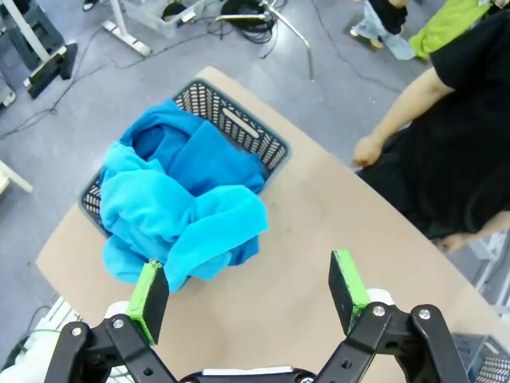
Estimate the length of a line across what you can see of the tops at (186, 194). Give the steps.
Actual size ≈ 23.1 cm
Endpoints: (100, 199), (260, 191)
Size in the image = sqrt((260 - 100)^2 + (199 - 191)^2) = 160 px
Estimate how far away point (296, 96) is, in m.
1.613
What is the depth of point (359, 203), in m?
0.591
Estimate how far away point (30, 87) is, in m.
1.373
